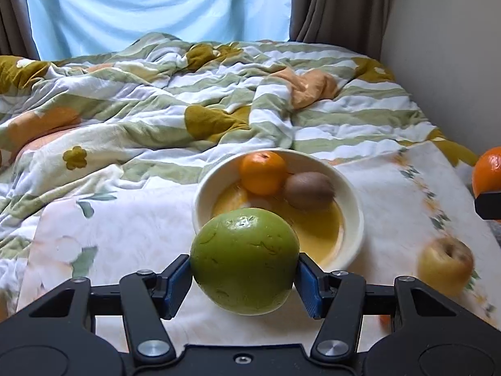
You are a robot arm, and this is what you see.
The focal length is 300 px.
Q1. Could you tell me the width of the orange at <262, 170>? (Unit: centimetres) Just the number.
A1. 5.6

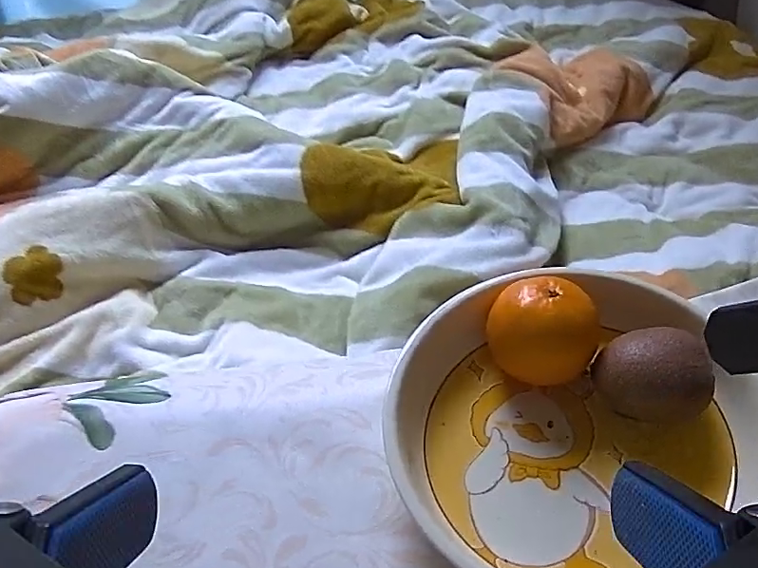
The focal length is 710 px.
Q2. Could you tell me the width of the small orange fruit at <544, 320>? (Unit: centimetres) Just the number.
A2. 5.6

